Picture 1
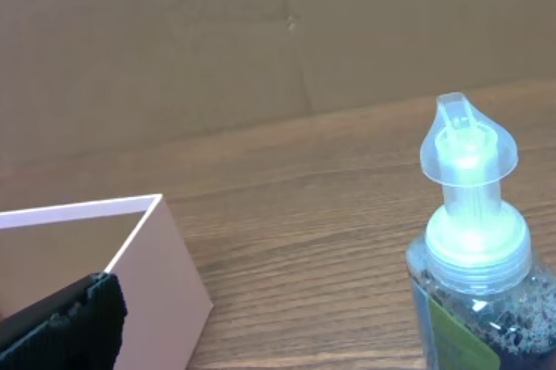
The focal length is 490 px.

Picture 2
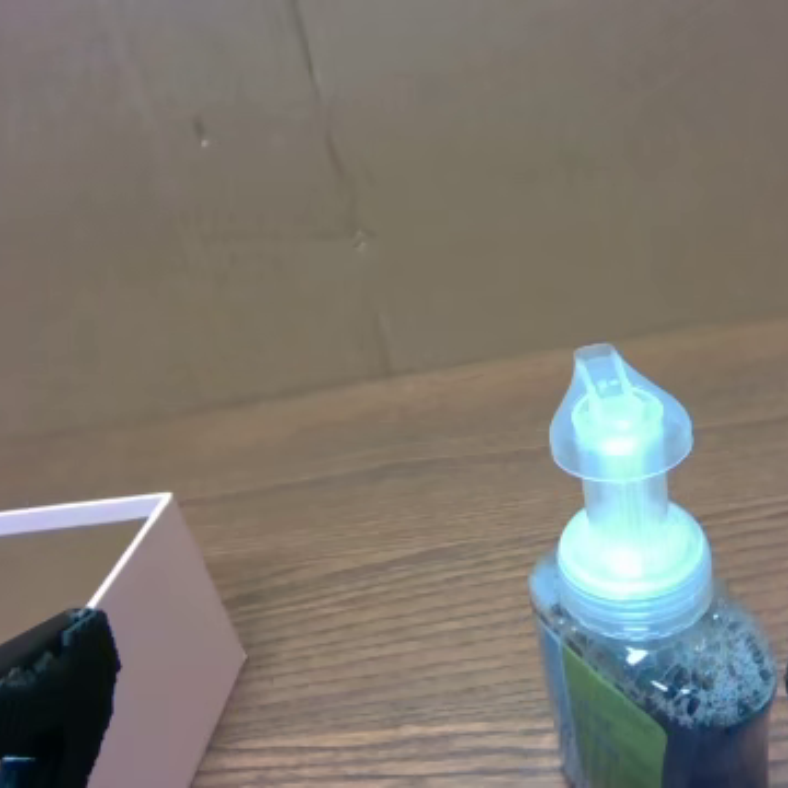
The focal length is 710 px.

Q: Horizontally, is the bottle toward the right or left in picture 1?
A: right
